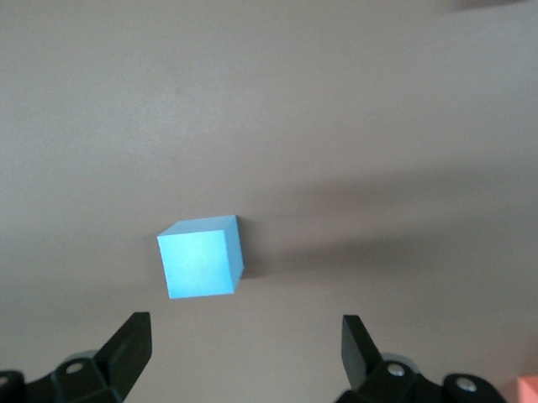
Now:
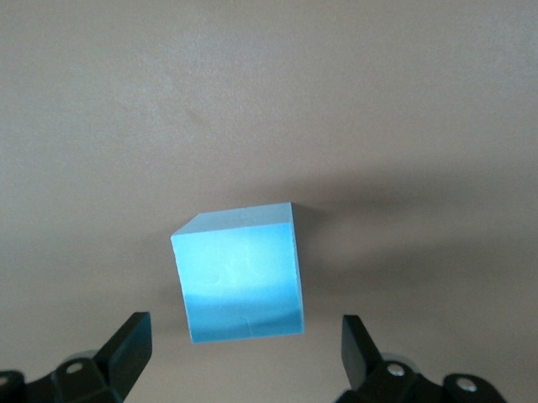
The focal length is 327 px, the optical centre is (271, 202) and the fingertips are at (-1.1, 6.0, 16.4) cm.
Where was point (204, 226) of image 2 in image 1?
[181, 230]
